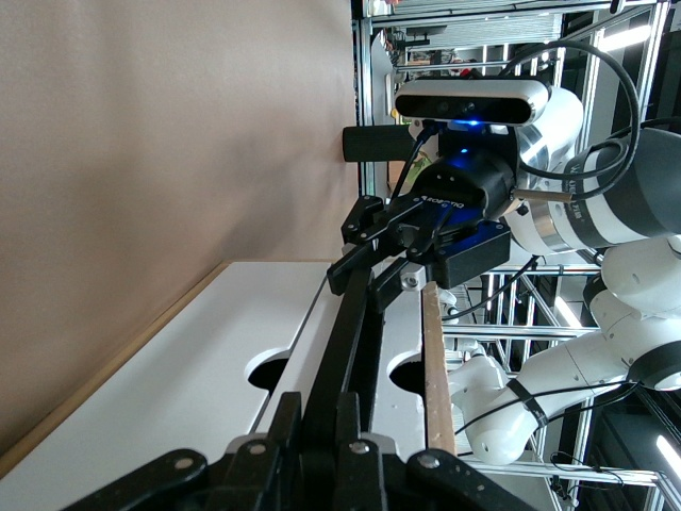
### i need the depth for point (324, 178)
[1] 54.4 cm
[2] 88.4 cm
[2]

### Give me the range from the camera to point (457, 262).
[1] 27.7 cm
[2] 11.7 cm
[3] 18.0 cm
[1]

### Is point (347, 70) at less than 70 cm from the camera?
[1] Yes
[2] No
[2]

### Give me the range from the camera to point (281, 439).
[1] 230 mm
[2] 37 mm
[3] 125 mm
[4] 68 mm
[3]

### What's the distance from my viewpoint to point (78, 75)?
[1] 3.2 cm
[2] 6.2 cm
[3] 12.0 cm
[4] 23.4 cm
[4]

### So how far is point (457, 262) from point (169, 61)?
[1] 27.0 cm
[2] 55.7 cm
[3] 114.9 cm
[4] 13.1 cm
[1]

